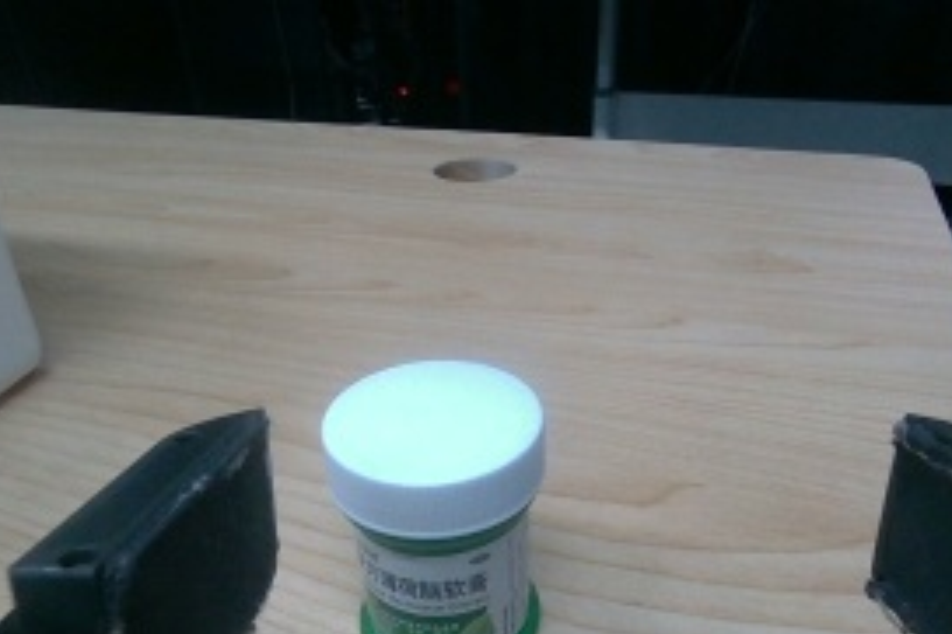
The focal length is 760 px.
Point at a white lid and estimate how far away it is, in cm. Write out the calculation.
Position in the image: (432, 429)
Edges: (327, 450), (544, 450)
Apparent span = 544 - 327 = 217 px
Physical span ≈ 3.7 cm
Depth = focal length × physical span / apparent span = 760 × 3.7 / 217 = 13.0 cm
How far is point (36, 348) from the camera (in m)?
0.26
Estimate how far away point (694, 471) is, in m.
0.21
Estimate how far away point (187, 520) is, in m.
0.07
